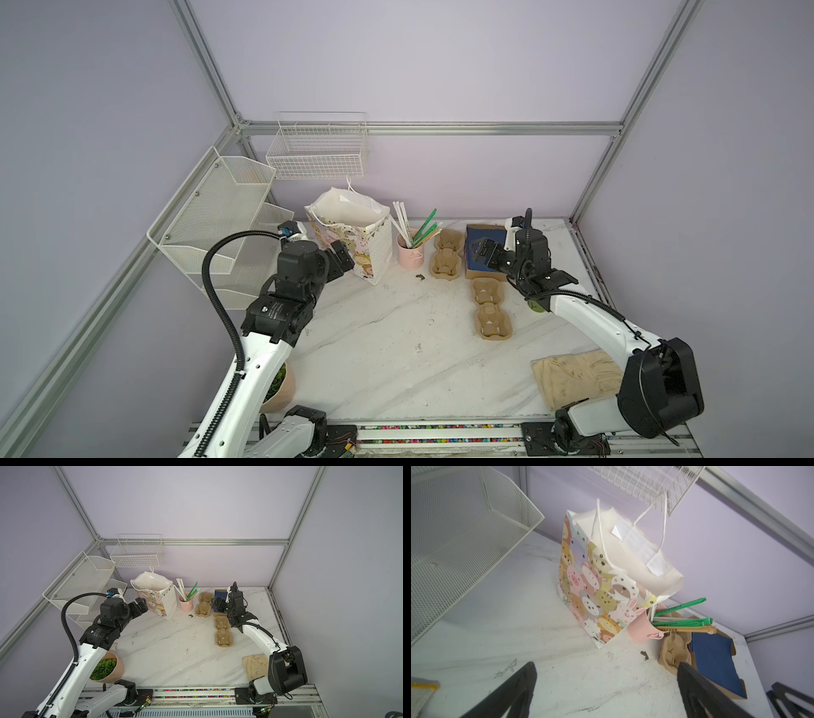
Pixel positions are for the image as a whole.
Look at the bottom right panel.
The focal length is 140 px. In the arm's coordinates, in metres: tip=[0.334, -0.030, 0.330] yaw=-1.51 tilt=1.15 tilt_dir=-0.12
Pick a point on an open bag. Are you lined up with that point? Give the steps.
Open bag: at (600, 588)
Where the gripper would land, going straight down: (555, 697)
Offset right in the image ≈ 0.027 m
Offset up in the image ≈ 0.146 m
Image right, in the arm's axes = (cos(yaw), sin(yaw)) = (cos(-1.51), sin(-1.51)) = (0.061, -0.998)
Image up, in the arm's axes = (-sin(yaw), cos(yaw)) = (0.998, 0.061)
Move = offset right * image right + offset up * image up = 0.027 * (0.061, -0.998) + 0.146 * (0.998, 0.061) = (0.147, -0.018) m
Goal = tip + move = (0.334, -0.030) + (0.147, -0.018) = (0.481, -0.048) m
Distance to move = sqrt(0.147^2 + (-0.018)^2) = 0.148 m
Lined up (within 0.02 m)? 0.148 >= 0.02, so no
